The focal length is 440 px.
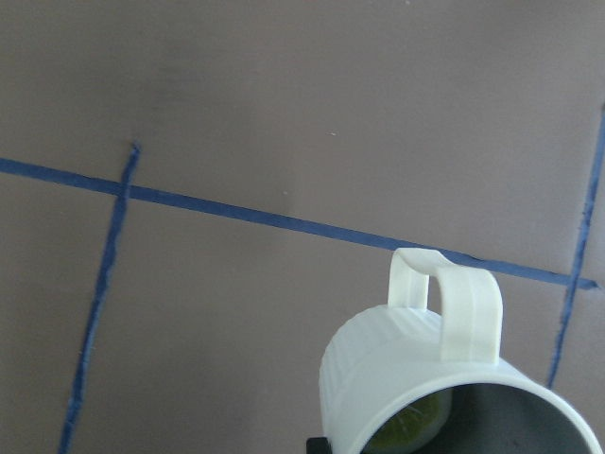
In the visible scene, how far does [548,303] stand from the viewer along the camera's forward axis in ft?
1.281

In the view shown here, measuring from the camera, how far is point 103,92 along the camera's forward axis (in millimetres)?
307

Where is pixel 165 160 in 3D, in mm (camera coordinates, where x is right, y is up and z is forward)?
(-99, 50, 318)

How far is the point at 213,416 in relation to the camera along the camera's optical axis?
1.085ft

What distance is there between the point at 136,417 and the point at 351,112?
0.919 feet

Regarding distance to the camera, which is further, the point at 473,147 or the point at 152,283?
the point at 473,147

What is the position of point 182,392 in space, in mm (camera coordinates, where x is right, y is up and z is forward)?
(-89, -121, 325)

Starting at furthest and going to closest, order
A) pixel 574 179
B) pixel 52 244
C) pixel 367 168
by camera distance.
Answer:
pixel 574 179, pixel 367 168, pixel 52 244

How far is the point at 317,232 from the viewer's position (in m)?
0.344

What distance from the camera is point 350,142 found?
347 mm

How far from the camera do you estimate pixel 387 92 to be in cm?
35.2

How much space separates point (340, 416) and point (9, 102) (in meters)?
0.295

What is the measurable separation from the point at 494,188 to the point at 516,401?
0.803 feet

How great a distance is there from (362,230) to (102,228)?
19.3 centimetres

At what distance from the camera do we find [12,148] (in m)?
0.296

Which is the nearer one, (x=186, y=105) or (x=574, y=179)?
(x=186, y=105)

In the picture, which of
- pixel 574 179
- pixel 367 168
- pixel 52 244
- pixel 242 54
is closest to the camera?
pixel 52 244

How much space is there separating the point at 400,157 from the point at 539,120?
135 millimetres

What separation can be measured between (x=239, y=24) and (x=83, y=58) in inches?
4.42

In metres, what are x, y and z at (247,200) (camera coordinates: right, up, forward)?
(-0.042, 0.022, 0.331)

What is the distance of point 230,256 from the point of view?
330mm

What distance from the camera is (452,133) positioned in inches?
14.38

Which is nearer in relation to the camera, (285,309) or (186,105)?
(186,105)
